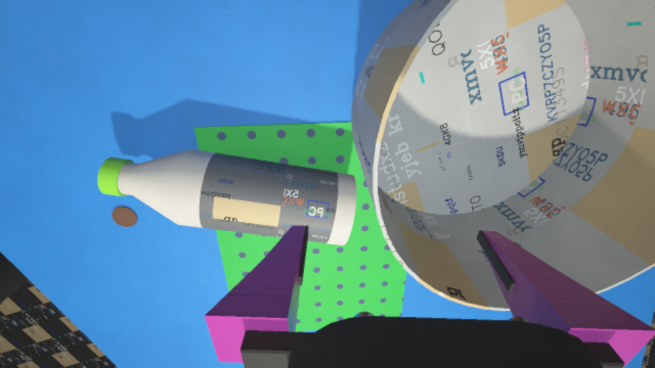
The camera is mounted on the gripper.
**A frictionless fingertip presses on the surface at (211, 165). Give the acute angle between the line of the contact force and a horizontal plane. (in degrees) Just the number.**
24

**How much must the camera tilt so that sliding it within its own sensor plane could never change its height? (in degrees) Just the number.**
25

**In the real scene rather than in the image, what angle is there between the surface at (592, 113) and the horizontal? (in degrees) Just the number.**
88

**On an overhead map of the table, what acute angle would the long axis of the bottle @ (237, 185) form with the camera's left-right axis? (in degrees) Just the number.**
11

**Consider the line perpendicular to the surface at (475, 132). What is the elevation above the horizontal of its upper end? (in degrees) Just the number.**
90

